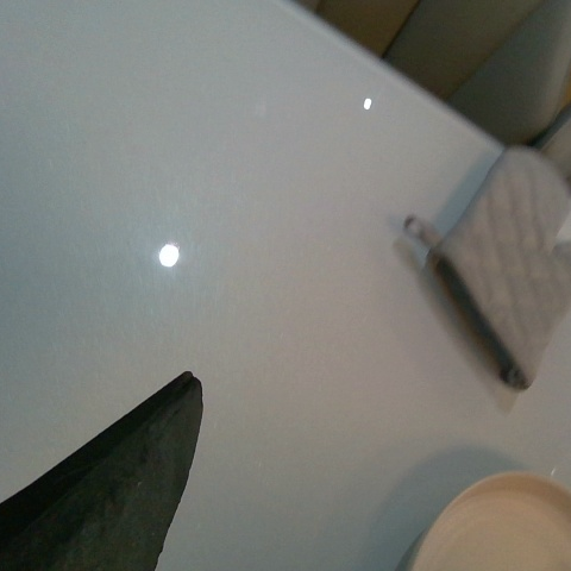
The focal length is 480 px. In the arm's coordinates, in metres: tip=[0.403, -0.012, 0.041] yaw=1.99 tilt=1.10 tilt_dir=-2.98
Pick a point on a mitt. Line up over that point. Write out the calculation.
Mitt: at (506, 269)
Spot straight below the gripper: (183, 493)
Offset right in the image ≈ 0.236 m
Offset up in the image ≈ 0.197 m
Image right, in the arm's axes = (cos(yaw), sin(yaw)) = (cos(1.99), sin(1.99)) = (-0.407, 0.913)
Image up, in the arm's axes = (-sin(yaw), cos(yaw)) = (-0.913, -0.407)
Move = offset right * image right + offset up * image up = 0.236 * (-0.407, 0.913) + 0.197 * (-0.913, -0.407) = (-0.276, 0.135) m
Target = tip + move = (0.403, -0.012) + (-0.276, 0.135) = (0.127, 0.123) m
Distance to move = sqrt((-0.276)^2 + 0.135^2) = 0.307 m
Lined up before moving (within 0.02 m)? 0.307 >= 0.02, so no
